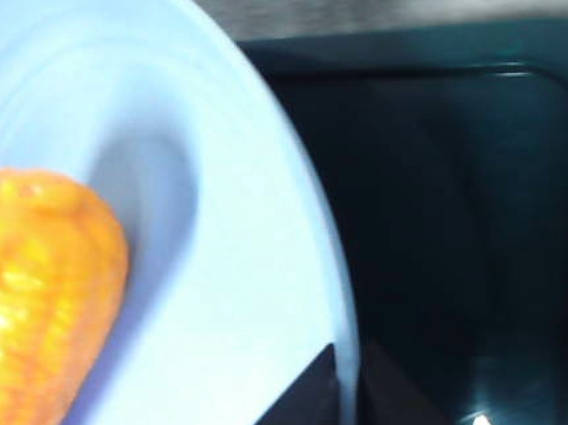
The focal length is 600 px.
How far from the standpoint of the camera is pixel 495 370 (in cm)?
13.4

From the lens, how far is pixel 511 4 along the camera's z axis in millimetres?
136

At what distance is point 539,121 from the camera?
5.12 inches

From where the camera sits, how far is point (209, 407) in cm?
16.2

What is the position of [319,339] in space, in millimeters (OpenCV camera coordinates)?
(8, 29, 137)

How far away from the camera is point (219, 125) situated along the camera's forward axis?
15.4cm

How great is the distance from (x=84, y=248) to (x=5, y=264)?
17 millimetres

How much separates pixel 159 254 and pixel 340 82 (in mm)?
72

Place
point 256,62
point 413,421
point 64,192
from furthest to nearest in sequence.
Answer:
point 256,62 → point 64,192 → point 413,421

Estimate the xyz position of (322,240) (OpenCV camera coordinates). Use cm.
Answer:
(0.7, 0.5, 11.1)

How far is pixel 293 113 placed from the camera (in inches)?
6.69

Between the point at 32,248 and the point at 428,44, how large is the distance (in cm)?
10.7

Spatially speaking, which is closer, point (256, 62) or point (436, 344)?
point (436, 344)

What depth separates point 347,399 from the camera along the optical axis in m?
0.103

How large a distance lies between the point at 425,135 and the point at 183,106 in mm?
64

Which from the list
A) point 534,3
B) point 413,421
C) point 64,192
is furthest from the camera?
point 64,192

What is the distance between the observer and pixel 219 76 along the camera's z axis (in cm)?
14.9

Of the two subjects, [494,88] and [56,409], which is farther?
[56,409]

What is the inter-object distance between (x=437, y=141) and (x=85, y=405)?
0.459 ft

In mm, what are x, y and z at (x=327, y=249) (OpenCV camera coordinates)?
(8, 7, 110)

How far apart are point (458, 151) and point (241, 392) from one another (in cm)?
8.2

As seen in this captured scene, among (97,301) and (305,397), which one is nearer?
(305,397)

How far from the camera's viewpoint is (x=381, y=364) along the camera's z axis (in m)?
0.106
